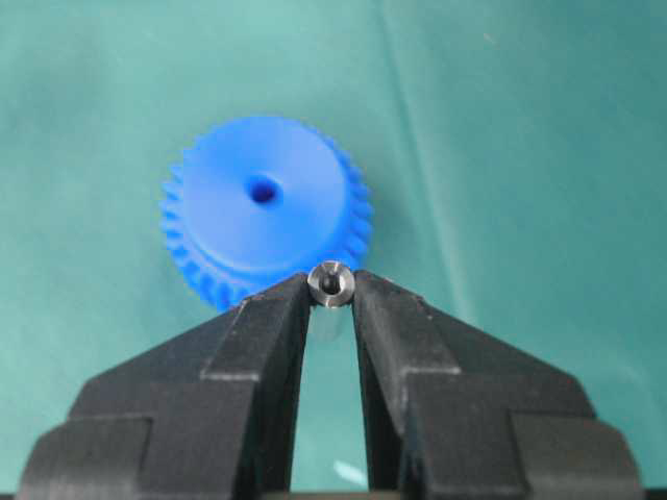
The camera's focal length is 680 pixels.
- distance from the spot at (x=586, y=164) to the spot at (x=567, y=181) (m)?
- 0.015 m.
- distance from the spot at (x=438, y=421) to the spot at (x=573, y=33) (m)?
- 0.330 m.
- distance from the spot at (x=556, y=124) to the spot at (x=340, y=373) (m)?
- 0.164 m.
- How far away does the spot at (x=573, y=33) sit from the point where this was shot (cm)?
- 35.5 cm.
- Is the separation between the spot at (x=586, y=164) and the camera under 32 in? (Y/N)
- Y.
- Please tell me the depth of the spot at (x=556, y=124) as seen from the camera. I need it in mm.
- 336 mm.
